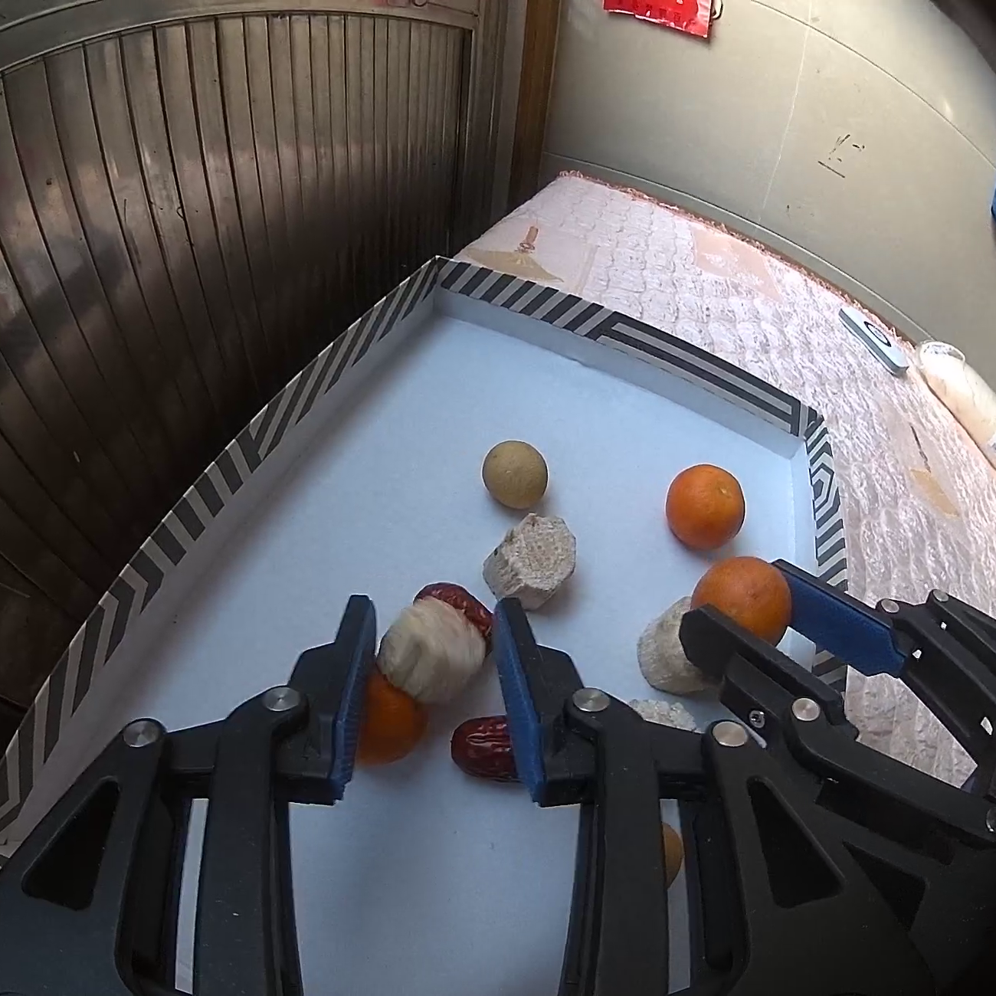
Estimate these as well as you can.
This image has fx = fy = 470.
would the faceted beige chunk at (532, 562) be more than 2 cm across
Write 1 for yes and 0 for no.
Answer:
1
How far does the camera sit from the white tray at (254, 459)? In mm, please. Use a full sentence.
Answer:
The camera is separated from the white tray at (254, 459) by 159 mm.
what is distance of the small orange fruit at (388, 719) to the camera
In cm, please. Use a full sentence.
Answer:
From the viewpoint of this photo, the small orange fruit at (388, 719) is 11.1 cm away.
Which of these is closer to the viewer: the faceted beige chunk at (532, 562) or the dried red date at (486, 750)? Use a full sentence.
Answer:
Of the faceted beige chunk at (532, 562) and the dried red date at (486, 750), the one in front from the camera's view is the dried red date.
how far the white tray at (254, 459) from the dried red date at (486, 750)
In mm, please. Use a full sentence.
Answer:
The straight-line distance between the white tray at (254, 459) and the dried red date at (486, 750) is 121 mm.
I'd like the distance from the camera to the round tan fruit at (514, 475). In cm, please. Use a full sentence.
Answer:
From the lens, the round tan fruit at (514, 475) is about 16.5 cm away.
